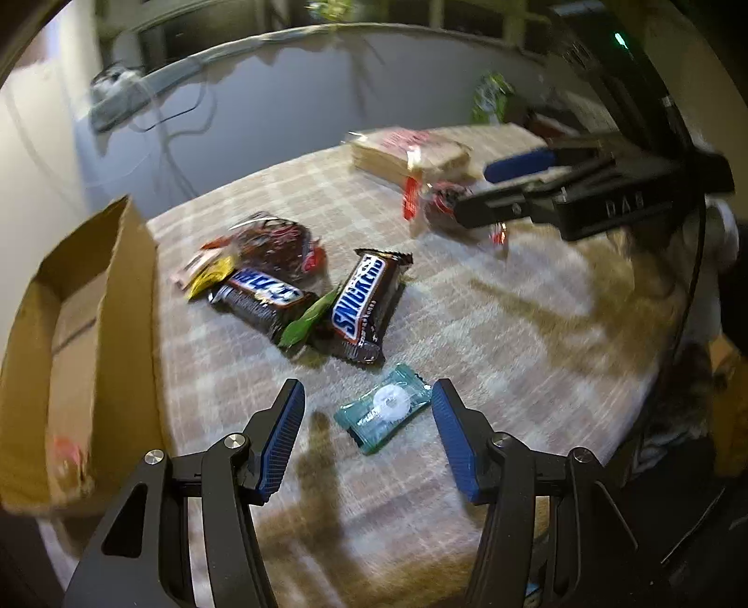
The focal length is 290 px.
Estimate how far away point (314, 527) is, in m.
0.104
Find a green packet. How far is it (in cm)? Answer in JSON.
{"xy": [370, 419], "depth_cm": 13.1}
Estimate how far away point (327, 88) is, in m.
0.557
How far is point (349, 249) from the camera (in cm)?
21.0
